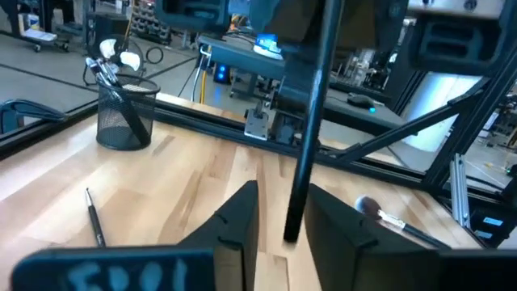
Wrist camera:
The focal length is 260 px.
- Which gripper-frame move puts the fingers right at the black-handled brush seen at (367,205)? Reply in plain English.
- 16 cm right, 18 cm down and 28 cm forward, relative to the hand.
